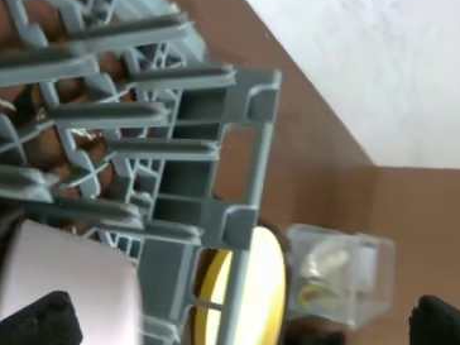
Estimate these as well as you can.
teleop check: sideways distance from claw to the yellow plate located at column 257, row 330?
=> 0.6 inches right
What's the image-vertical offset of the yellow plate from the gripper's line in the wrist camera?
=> 13.2 inches down
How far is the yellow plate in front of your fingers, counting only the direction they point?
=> 11.8 inches
